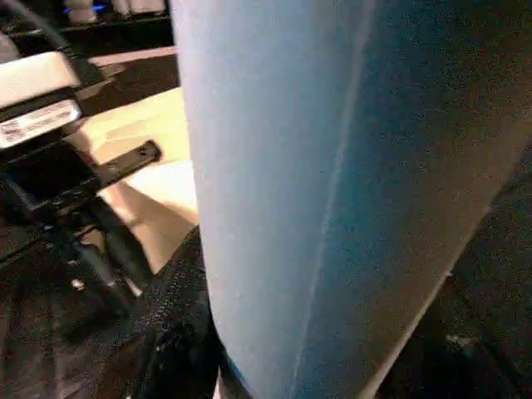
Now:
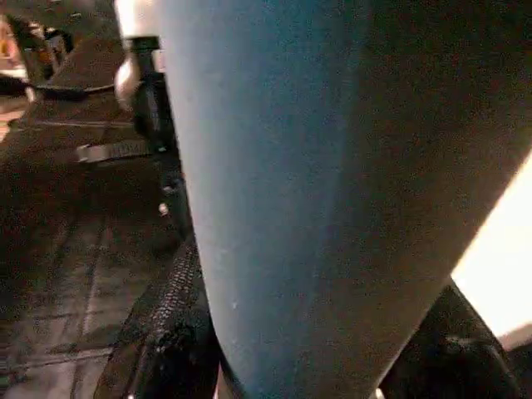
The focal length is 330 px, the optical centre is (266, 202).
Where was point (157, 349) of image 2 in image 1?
on the gripper
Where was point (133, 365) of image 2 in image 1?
on the gripper
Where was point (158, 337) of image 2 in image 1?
on the gripper
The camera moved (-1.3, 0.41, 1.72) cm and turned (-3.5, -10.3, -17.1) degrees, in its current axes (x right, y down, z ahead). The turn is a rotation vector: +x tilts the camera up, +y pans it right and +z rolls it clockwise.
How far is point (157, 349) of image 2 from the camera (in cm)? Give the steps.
In image 1: it moves with the camera, so can't triangulate
Depth by eye ≈ 5.9 cm
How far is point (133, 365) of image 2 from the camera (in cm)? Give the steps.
In image 1: it moves with the camera, so can't triangulate
Depth by eye ≈ 5.6 cm
